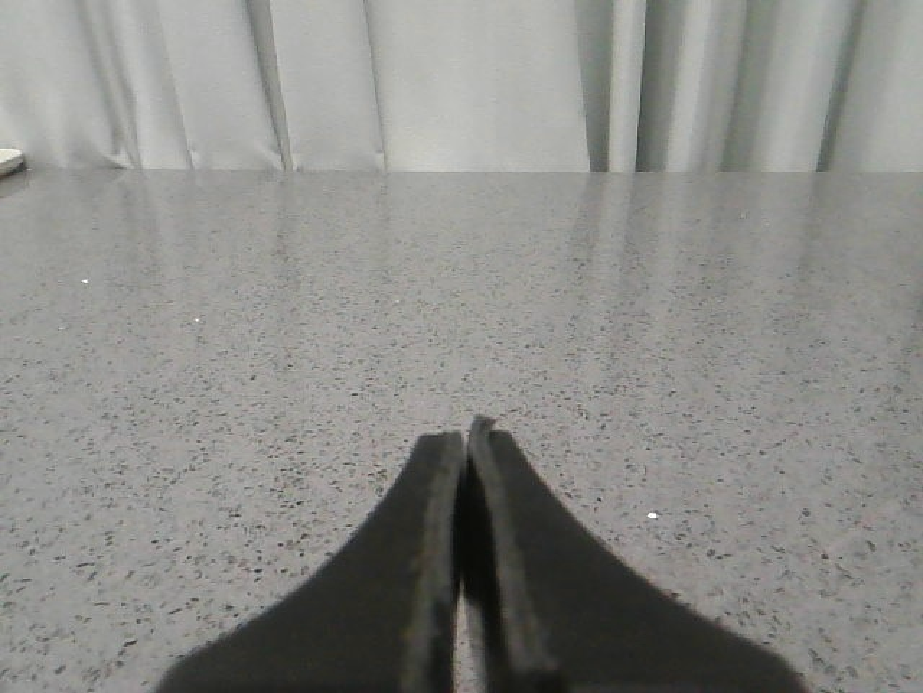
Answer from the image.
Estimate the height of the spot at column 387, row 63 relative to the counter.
It's 9.6 cm up.

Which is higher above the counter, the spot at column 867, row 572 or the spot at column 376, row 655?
The spot at column 376, row 655 is higher.

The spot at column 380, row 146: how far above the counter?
It's 2.3 cm up.

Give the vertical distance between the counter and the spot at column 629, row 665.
Its height is 10.5 cm.

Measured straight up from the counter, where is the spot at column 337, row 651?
It's 10.5 cm up.

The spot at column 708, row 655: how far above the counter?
It's 10.5 cm up.

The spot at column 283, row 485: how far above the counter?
Its height is 0.0 cm.

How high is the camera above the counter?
It's 15.4 cm up.

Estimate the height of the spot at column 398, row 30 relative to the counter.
Its height is 12.3 cm.

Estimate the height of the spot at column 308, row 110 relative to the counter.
Its height is 5.7 cm.

